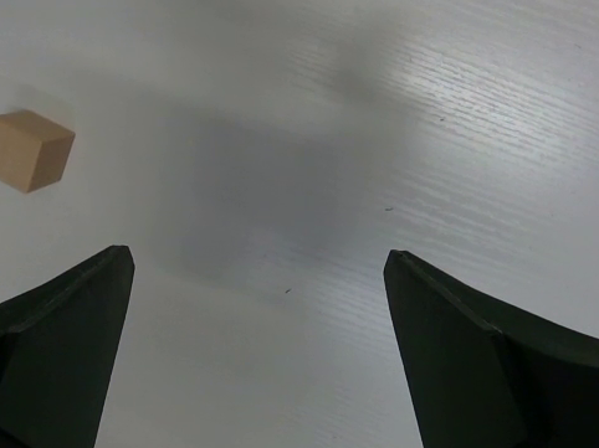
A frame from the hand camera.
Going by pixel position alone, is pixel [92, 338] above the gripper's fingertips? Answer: No.
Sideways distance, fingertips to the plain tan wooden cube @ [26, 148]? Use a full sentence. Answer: The side-to-side move that centers the gripper on the plain tan wooden cube @ [26, 148] is 4.3 inches to the left.
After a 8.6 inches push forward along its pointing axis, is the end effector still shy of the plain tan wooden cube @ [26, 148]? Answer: No.
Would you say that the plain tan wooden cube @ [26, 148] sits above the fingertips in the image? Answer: Yes.
